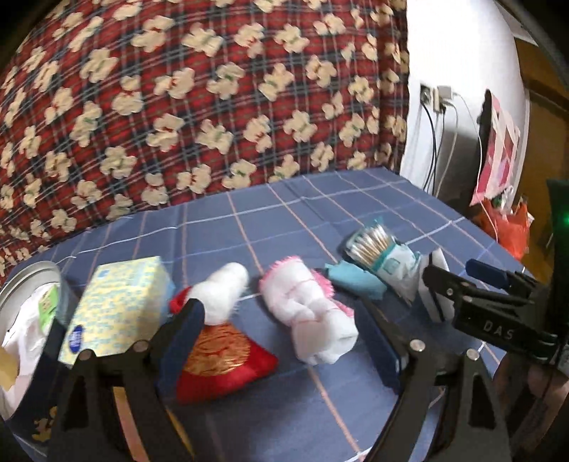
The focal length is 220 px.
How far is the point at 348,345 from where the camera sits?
0.469ft

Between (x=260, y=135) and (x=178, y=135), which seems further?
(x=260, y=135)

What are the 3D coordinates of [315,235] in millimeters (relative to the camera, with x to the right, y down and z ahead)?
(53, -11, 307)

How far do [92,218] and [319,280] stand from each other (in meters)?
0.471

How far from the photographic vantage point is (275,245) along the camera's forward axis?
0.964ft

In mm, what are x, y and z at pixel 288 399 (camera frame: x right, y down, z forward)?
(8, 121, 136)

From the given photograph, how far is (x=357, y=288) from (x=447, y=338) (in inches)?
4.61

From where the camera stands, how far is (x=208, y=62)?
0.899ft

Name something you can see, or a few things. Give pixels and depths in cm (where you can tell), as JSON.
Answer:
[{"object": "blue checked bedsheet", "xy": [320, 199], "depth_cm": 39.8}, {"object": "round tin", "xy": [32, 281]}]

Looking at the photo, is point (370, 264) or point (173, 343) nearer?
point (173, 343)

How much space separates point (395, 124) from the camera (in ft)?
1.524

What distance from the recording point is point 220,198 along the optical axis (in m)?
0.419

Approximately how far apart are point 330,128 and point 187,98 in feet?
1.046

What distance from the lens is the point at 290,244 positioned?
29.3 centimetres

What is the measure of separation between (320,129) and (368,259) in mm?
343

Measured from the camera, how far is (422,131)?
0.550 m

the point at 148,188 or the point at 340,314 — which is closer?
the point at 340,314

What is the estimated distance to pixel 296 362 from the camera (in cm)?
16.3
